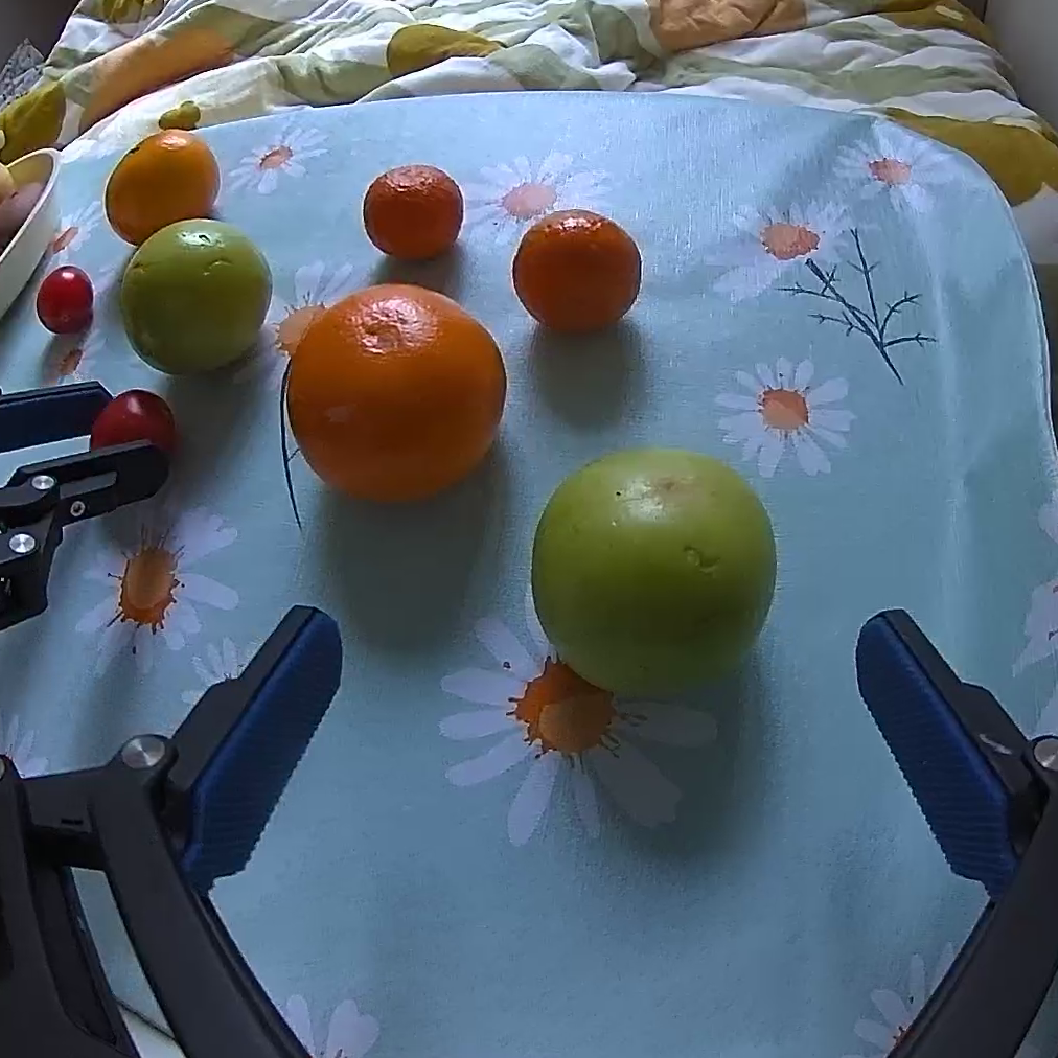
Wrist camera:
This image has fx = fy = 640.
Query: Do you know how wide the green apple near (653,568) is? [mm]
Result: Best guess: 49 millimeters.
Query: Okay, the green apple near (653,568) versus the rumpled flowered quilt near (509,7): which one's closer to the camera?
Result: It looks like the green apple is nearer.
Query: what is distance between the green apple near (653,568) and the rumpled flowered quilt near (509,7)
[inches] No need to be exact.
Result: It's about 36 inches.
